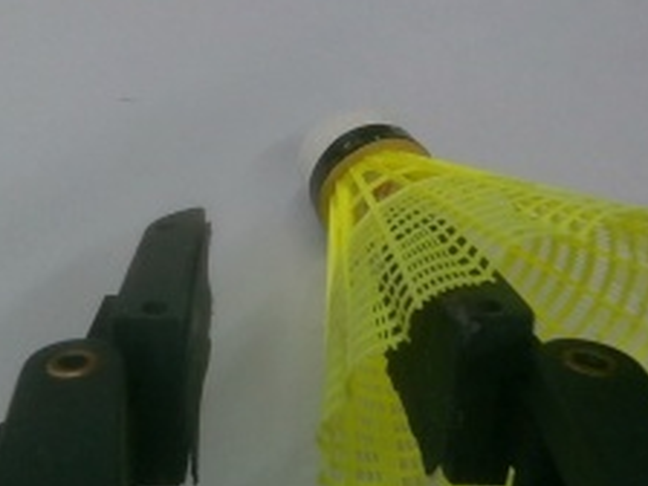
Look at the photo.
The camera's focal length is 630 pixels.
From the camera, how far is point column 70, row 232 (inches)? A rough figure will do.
From the viewpoint of this photo, point column 70, row 232 is 6 inches away.
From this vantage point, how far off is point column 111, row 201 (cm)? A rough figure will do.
The camera sees point column 111, row 201 at a depth of 15 centimetres.
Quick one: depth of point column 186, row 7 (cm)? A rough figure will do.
Point column 186, row 7 is at a depth of 19 centimetres.
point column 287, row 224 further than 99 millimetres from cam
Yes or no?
Yes
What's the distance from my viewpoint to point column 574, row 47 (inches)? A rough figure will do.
The camera is separated from point column 574, row 47 by 8 inches.
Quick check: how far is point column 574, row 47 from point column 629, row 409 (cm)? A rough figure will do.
The real-world distance between point column 574, row 47 and point column 629, row 409 is approximately 17 centimetres.
